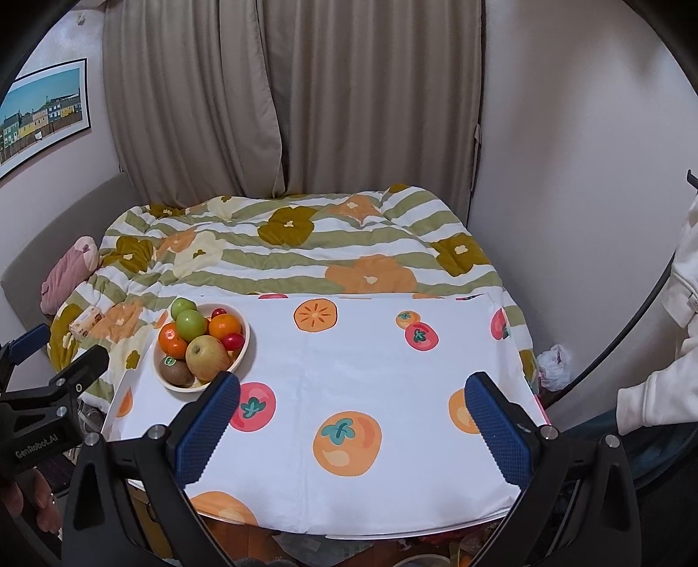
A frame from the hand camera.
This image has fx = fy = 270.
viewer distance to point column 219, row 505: 0.24 m
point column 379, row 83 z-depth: 0.99 m
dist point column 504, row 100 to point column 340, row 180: 0.97 m
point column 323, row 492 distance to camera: 0.27 m
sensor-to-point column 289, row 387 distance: 0.38 m
